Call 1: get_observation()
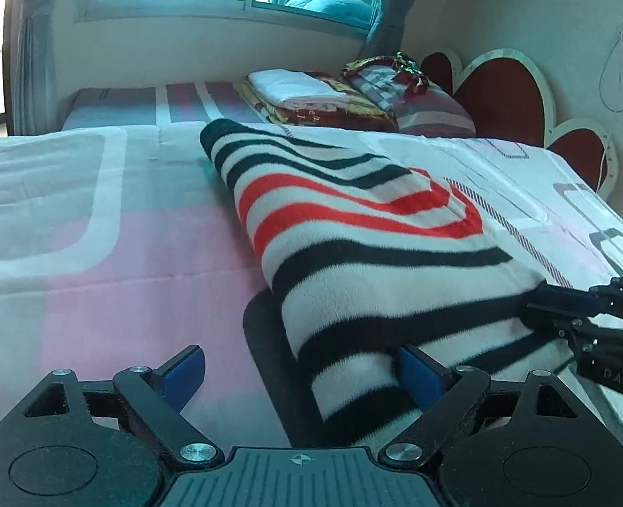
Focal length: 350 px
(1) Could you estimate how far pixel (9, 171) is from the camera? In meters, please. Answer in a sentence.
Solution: The depth is 0.24 meters.
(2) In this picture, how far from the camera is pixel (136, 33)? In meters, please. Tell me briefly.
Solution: 1.29 meters or so.
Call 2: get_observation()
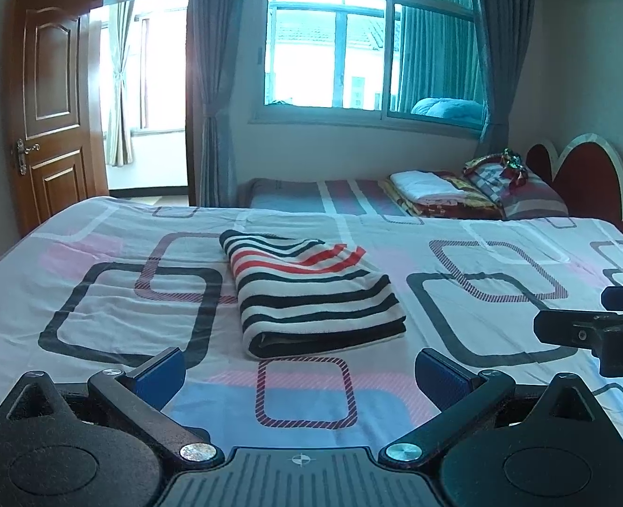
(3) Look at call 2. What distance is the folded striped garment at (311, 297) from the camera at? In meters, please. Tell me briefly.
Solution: Roughly 0.46 meters from the viewpoint.
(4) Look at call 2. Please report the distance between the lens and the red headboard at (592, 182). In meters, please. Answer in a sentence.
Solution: The camera is 1.60 meters from the red headboard at (592, 182).
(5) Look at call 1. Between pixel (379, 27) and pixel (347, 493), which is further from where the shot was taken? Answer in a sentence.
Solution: Pixel (379, 27) sits farther back.
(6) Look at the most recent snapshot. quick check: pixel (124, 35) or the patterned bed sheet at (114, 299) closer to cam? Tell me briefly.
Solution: the patterned bed sheet at (114, 299)
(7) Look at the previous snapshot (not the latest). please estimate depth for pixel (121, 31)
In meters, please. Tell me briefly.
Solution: Maybe 1.24 meters.
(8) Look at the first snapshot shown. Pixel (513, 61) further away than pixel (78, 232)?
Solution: yes
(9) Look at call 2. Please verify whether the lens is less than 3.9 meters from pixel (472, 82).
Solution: yes
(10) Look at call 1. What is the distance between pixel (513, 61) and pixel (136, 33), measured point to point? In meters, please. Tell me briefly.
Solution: roughly 1.89 meters
